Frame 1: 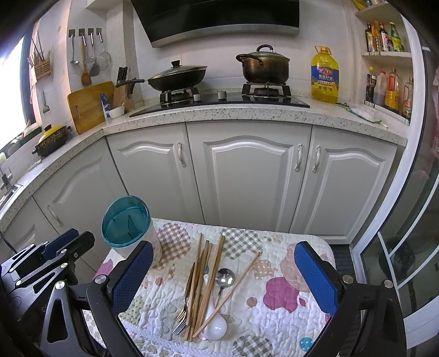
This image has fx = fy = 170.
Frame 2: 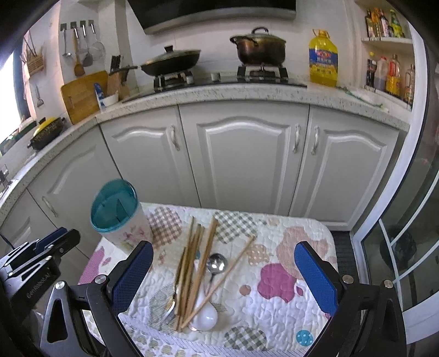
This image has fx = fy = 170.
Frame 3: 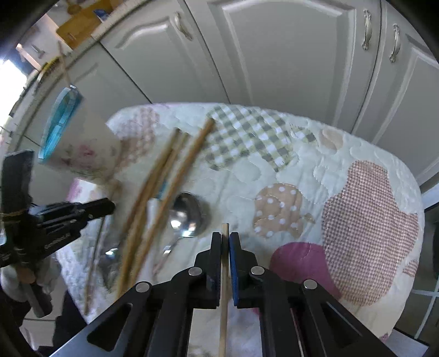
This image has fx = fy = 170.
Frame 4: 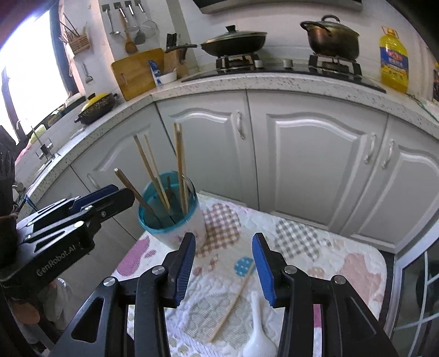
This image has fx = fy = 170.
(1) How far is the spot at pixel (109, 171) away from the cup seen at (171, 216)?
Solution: Roughly 464 mm
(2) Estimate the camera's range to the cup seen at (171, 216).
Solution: Roughly 327 mm
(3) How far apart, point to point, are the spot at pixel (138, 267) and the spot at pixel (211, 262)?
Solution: Roughly 185 mm
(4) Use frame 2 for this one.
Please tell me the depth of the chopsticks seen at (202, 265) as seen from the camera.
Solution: Roughly 312 mm
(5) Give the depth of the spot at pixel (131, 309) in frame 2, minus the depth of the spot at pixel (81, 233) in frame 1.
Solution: -314 mm
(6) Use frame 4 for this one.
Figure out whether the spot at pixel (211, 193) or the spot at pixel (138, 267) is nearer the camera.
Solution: The spot at pixel (138, 267)
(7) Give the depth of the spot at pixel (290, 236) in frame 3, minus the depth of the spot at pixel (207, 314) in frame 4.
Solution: -128 mm
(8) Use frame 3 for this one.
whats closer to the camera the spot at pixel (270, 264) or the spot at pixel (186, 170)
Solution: The spot at pixel (270, 264)
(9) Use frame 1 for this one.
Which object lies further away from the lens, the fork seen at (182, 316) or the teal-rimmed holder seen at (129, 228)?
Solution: The teal-rimmed holder
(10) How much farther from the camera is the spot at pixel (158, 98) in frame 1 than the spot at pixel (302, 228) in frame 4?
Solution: 699 mm
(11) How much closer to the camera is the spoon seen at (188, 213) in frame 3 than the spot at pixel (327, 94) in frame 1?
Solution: 540 mm
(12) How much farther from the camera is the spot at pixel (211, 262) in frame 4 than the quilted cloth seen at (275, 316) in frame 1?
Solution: 79 mm
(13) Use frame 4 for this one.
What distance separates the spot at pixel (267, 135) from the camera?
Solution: Roughly 542 mm
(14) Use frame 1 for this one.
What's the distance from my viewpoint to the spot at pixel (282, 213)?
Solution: Roughly 752 mm
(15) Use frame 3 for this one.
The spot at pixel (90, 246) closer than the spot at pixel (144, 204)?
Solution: No
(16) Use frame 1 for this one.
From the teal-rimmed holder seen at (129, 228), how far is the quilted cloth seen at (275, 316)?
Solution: Roughly 368 mm
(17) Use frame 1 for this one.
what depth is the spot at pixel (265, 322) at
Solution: Roughly 245 mm
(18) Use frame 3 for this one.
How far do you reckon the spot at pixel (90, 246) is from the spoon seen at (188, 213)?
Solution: Roughly 195 mm
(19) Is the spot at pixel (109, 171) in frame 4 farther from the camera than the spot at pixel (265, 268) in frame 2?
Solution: Yes
